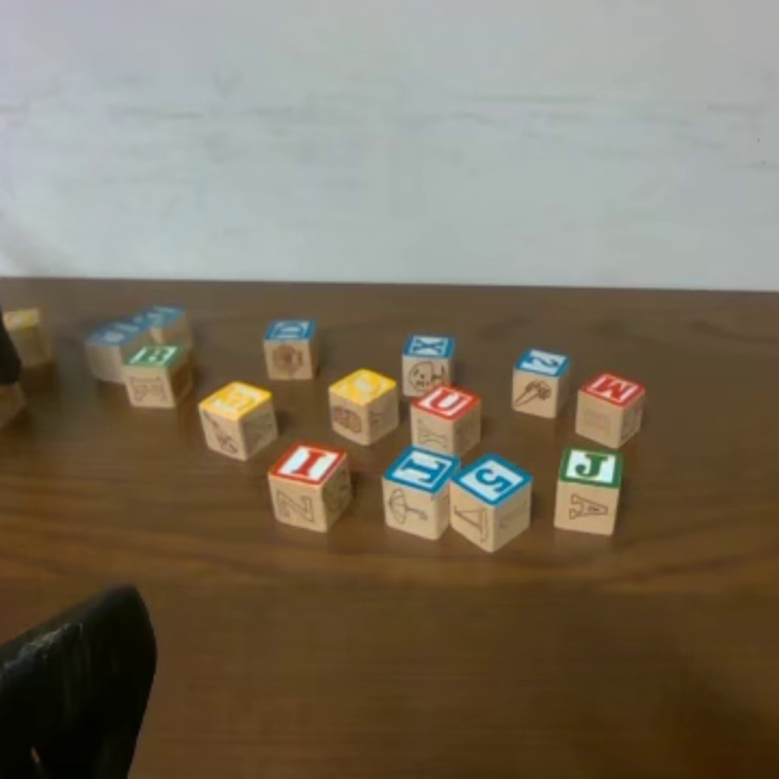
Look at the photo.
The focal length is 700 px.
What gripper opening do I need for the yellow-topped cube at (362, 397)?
3.9 centimetres

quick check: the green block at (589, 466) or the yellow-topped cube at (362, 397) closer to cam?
the green block

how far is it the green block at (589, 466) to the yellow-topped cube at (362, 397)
13.7 centimetres

